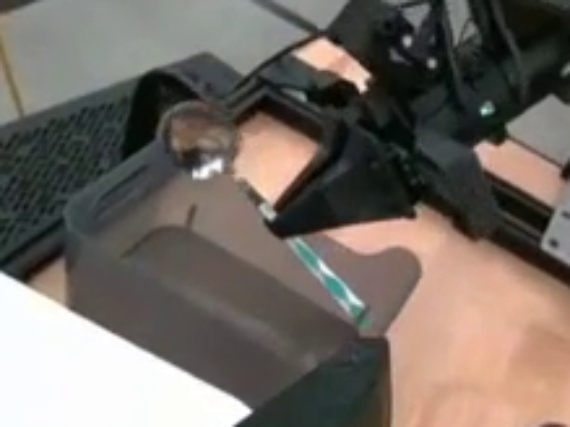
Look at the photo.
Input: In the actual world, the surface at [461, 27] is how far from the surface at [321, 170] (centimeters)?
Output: Roughly 12 centimeters.
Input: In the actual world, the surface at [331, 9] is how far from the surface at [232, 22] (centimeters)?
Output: Roughly 40 centimeters.
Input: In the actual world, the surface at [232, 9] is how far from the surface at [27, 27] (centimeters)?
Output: Roughly 63 centimeters.
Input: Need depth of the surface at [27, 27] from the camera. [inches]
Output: 91 inches, roughly.
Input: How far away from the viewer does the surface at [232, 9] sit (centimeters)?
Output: I'd say 268 centimeters.
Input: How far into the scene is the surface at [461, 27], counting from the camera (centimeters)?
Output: Around 48 centimeters.
